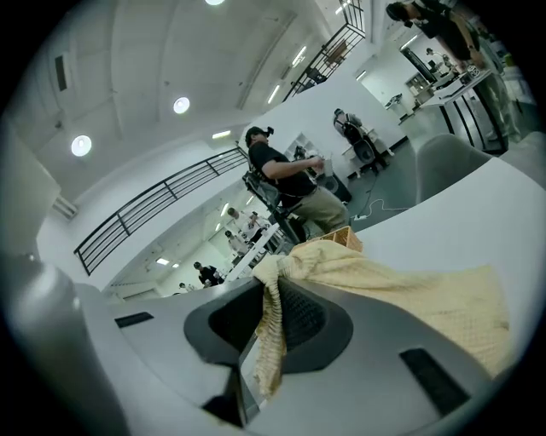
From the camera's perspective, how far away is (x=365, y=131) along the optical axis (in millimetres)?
2351

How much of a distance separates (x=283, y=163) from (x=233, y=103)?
707.3 centimetres

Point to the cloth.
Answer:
[409, 298]

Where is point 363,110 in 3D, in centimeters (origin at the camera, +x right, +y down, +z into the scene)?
(211.3, -243.4, 211.9)

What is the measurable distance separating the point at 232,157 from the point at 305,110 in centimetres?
302.1

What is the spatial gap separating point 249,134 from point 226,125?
5.401m

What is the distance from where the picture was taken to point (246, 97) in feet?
16.995

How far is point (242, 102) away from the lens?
5.396 meters

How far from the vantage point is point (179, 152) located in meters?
3.616

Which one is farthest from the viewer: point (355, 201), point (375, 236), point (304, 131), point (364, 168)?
point (304, 131)

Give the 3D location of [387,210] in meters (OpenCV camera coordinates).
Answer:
(1.527, -0.051, 1.380)

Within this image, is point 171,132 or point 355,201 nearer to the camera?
point 355,201

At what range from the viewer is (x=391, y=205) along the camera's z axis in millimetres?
1377

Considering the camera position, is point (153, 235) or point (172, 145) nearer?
point (153, 235)

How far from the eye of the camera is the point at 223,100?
4519mm

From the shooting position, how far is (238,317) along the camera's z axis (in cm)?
7.2

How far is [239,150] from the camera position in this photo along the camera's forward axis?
15.607 feet

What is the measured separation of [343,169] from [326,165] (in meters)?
2.894
